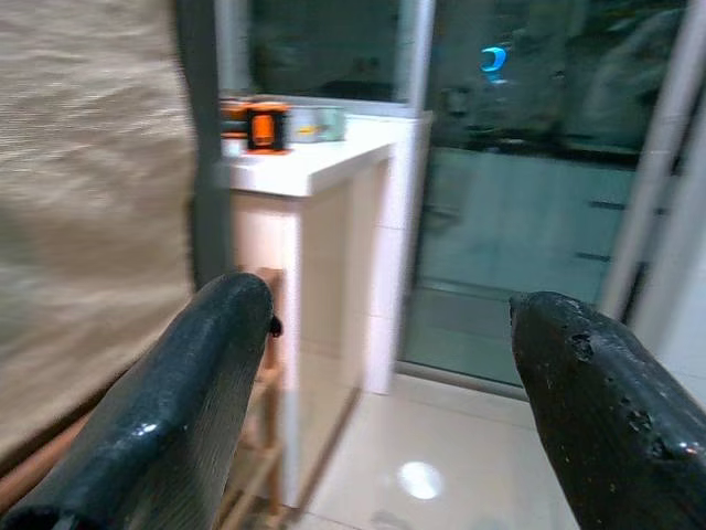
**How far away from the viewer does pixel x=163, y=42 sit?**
413 mm

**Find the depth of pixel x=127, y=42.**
373 mm

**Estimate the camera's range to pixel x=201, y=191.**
502 mm

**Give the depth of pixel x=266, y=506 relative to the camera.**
852 mm

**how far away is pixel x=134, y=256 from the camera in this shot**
417 mm

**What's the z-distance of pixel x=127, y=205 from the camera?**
397 mm

